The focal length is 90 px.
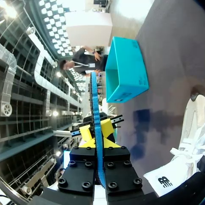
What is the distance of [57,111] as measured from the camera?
7022 millimetres

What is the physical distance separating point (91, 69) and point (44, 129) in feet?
20.566

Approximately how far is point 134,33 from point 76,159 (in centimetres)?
274.0

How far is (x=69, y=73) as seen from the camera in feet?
23.820

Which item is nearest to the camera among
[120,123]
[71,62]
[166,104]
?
[166,104]

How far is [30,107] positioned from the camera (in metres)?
4.399

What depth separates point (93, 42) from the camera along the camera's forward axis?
17.633 feet

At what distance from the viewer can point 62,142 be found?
7.162 metres

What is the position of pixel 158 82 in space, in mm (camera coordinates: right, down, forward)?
(210, -77, 283)

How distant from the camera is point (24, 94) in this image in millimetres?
3757

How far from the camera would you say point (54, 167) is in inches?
214.38

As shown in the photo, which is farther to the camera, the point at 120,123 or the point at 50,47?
the point at 50,47

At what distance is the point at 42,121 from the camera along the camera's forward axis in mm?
5502

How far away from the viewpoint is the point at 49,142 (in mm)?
5979

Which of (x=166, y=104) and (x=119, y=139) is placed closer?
(x=166, y=104)

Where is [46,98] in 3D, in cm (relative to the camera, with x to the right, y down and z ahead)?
(-410.4, -32.2, 560.8)

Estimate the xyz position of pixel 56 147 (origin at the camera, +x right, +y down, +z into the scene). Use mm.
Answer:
(-3854, 3814, 6234)

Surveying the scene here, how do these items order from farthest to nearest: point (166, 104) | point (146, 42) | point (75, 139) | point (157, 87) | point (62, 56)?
point (75, 139), point (62, 56), point (146, 42), point (157, 87), point (166, 104)

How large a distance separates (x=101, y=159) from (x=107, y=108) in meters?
2.310

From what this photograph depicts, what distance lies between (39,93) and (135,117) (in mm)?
6616

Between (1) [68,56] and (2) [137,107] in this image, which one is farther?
(1) [68,56]

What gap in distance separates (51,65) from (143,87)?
7343mm

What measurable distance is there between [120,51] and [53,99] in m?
7.502
